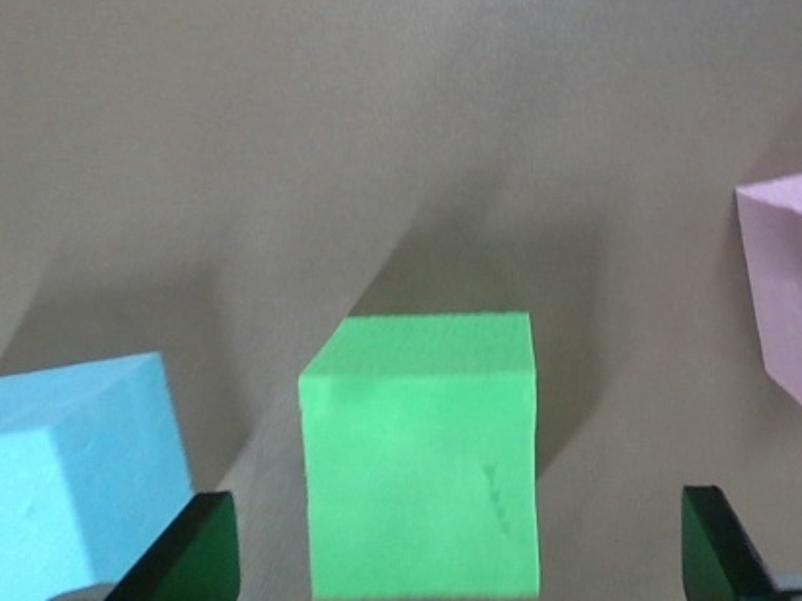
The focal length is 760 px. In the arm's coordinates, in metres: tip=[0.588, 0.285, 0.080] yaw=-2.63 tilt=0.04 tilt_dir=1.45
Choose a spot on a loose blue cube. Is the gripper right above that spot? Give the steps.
Loose blue cube: at (20, 486)
Going straight down, the gripper lands at: (467, 452)
Error right in the picture ≈ -0.113 m
Error up in the picture ≈ -0.009 m
Picture right, in the arm's axes = (cos(yaw), sin(yaw)) = (cos(-2.63), sin(-2.63)) = (-0.872, -0.490)
Picture up, in the arm's axes = (-sin(yaw), cos(yaw)) = (0.490, -0.872)
Move = error right * picture right + error up * picture up = -0.113 * (-0.872, -0.490) + (-0.009) * (0.490, -0.872) = (0.094, 0.063) m
Target = tip + move = (0.588, 0.285) + (0.094, 0.063) = (0.682, 0.348) m
Distance to move = sqrt(0.094^2 + 0.063^2) = 0.113 m
Lined up (within 0.02 m)? 0.113 >= 0.02, so no
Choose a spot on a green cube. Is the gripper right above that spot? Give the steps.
Green cube: at (418, 455)
Going straight down, the gripper lands at: (467, 452)
Error right in the picture ≈ -0.012 m
Error up in the picture ≈ -0.001 m
Picture right, in the arm's axes = (cos(yaw), sin(yaw)) = (cos(-2.63), sin(-2.63)) = (-0.872, -0.490)
Picture up, in the arm's axes = (-sin(yaw), cos(yaw)) = (0.490, -0.872)
Move = error right * picture right + error up * picture up = -0.012 * (-0.872, -0.490) + (-0.001) * (0.490, -0.872) = (0.010, 0.007) m
Target = tip + move = (0.588, 0.285) + (0.010, 0.007) = (0.598, 0.292) m
Distance to move = sqrt(0.010^2 + 0.007^2) = 0.012 m
Lined up (within 0.02 m)? 0.012 < 0.02, so yes
